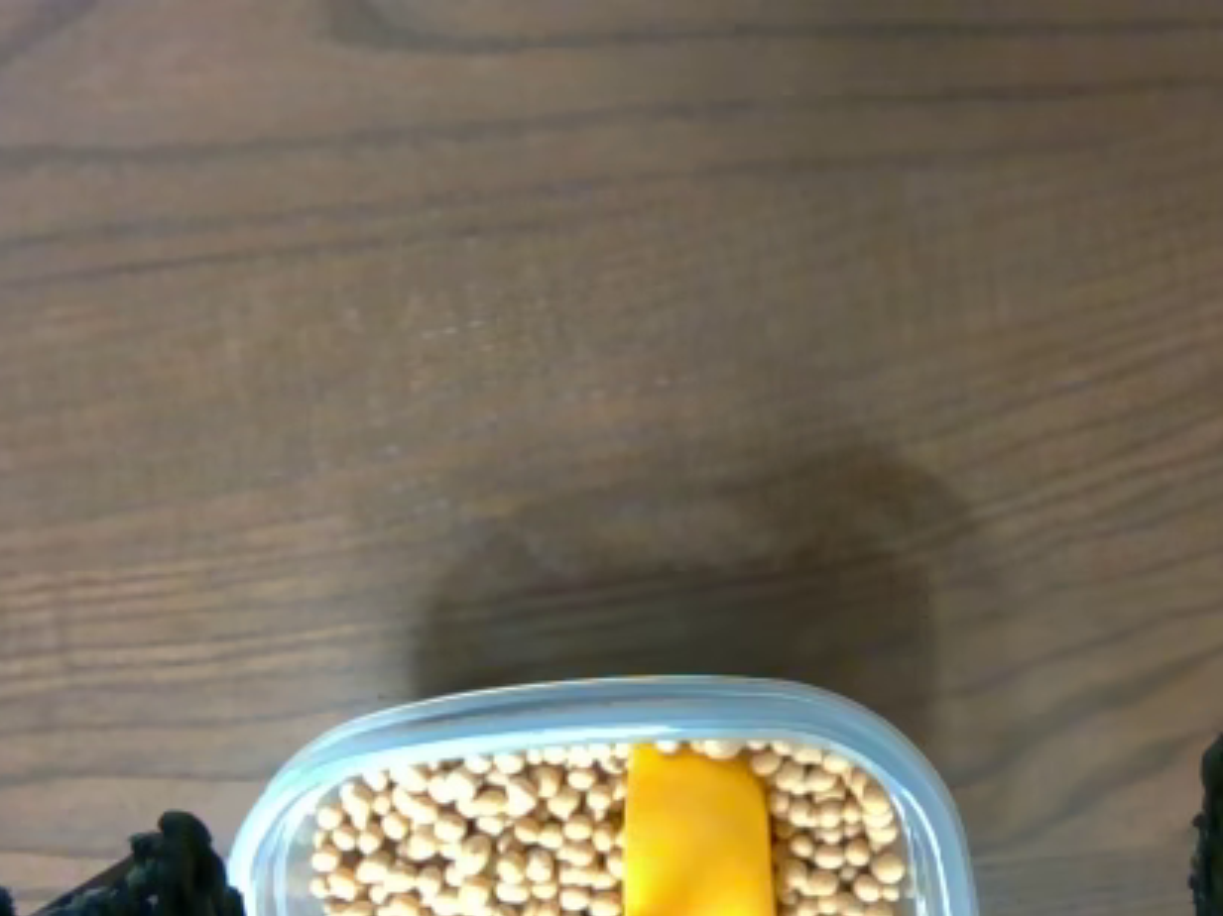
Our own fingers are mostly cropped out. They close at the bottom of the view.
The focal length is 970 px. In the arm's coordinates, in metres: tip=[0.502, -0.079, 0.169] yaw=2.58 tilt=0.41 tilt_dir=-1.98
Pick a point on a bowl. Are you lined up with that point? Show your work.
Bowl: at (650, 709)
Going straight down, the gripper lands at: (716, 681)
Offset right in the image: about -0.014 m
Offset up in the image: about -0.005 m
Image right, in the arm's axes = (cos(yaw), sin(yaw)) = (cos(2.58), sin(2.58)) = (-0.846, 0.533)
Image up, in the arm's axes = (-sin(yaw), cos(yaw)) = (-0.533, -0.846)
Move = offset right * image right + offset up * image up = -0.014 * (-0.846, 0.533) + (-0.005) * (-0.533, -0.846) = (0.015, -0.003) m
New position = tip + move = (0.502, -0.079) + (0.015, -0.003) = (0.517, -0.082) m
Distance to move = sqrt(0.015^2 + (-0.003)^2) = 0.015 m
Lined up (within 0.02 m)? 0.015 < 0.02, so yes
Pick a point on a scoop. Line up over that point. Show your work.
Scoop: at (697, 846)
Going straight down, the gripper lands at: (716, 681)
Offset right in the image: about -0.004 m
Offset up in the image: about -0.035 m
Image right, in the arm's axes = (cos(yaw), sin(yaw)) = (cos(2.58), sin(2.58)) = (-0.846, 0.533)
Image up, in the arm's axes = (-sin(yaw), cos(yaw)) = (-0.533, -0.846)
Move = offset right * image right + offset up * image up = -0.004 * (-0.846, 0.533) + (-0.035) * (-0.533, -0.846) = (0.022, 0.027) m
New position = tip + move = (0.502, -0.079) + (0.022, 0.027) = (0.524, -0.052) m
Distance to move = sqrt(0.022^2 + 0.027^2) = 0.035 m
Lined up before moving (within 0.02 m)? 0.035 >= 0.02, so no
